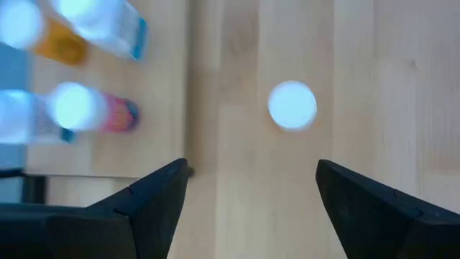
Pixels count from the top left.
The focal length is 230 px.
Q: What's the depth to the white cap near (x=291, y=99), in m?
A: Approximately 0.225 m.
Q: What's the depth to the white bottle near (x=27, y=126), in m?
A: Approximately 0.213 m.
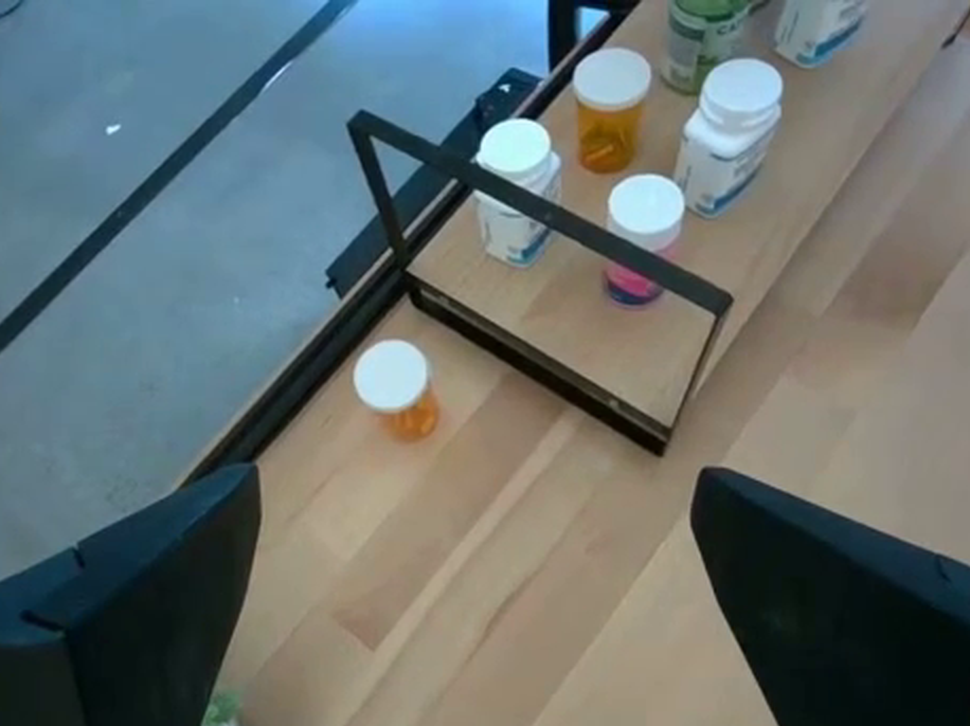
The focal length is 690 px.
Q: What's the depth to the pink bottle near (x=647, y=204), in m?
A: Approximately 0.353 m.
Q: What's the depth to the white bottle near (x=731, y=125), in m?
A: Approximately 0.372 m.
